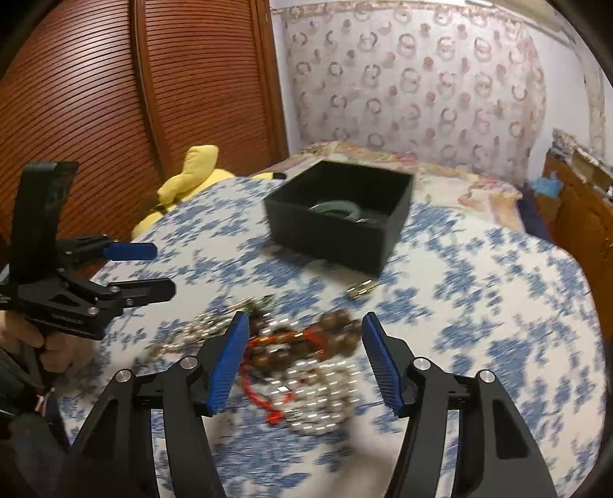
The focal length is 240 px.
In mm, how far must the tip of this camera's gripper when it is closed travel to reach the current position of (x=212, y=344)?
58

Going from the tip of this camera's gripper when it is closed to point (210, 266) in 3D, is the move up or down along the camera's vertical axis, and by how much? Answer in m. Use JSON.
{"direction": "up", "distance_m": 0.027}

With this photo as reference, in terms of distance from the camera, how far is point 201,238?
0.301 meters

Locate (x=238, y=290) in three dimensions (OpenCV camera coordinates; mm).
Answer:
(-65, 31, 220)

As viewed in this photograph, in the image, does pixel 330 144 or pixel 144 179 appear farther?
pixel 330 144

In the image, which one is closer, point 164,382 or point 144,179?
point 164,382

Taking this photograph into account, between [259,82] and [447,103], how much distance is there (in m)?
1.435

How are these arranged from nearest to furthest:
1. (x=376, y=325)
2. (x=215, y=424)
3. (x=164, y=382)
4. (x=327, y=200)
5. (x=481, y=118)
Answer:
1. (x=164, y=382)
2. (x=376, y=325)
3. (x=215, y=424)
4. (x=327, y=200)
5. (x=481, y=118)

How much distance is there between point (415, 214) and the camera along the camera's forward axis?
282 millimetres

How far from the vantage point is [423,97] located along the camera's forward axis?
139.2 cm

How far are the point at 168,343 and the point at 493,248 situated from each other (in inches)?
14.27

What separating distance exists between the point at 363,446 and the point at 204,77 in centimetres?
120.2

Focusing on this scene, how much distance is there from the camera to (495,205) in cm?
79.3

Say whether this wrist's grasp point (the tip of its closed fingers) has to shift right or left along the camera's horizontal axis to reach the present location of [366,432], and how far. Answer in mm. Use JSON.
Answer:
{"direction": "right", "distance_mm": 37}

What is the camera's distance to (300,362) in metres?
0.144

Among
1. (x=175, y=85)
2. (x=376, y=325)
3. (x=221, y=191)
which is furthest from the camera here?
(x=175, y=85)

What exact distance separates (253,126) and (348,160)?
0.561 metres

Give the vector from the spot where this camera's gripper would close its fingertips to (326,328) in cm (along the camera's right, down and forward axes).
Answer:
(1.4, 1.2, 3.0)

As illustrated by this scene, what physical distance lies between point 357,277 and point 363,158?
4.049ft

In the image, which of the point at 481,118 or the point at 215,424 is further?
the point at 481,118

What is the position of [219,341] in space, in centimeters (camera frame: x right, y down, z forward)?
(-3.6, 3.4, 8.9)

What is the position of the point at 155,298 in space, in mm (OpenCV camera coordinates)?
(-110, 29, 146)

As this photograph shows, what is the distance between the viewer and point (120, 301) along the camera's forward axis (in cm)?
11.7

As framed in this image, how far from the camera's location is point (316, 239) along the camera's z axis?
22.3cm

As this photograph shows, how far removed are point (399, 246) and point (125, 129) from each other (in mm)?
937

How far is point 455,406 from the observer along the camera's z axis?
5.9cm

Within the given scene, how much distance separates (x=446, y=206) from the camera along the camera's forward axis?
2.709ft
